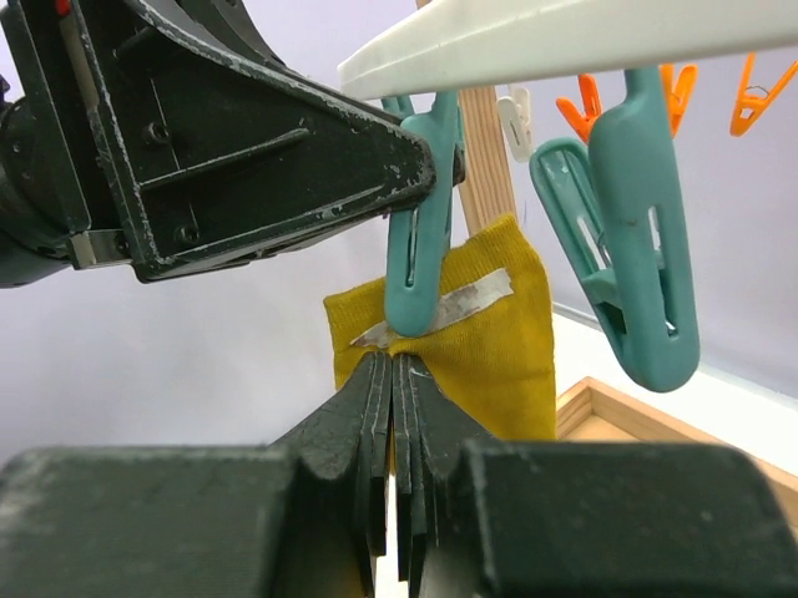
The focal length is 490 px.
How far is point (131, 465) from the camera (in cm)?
3.4
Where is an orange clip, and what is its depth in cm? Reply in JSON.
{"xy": [749, 106], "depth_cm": 46.9}
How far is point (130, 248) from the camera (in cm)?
14.0
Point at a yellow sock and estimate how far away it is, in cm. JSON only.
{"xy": [491, 360], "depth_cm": 15.0}
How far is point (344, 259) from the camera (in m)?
0.70
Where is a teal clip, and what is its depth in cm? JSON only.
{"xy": [611, 193], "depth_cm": 8.7}
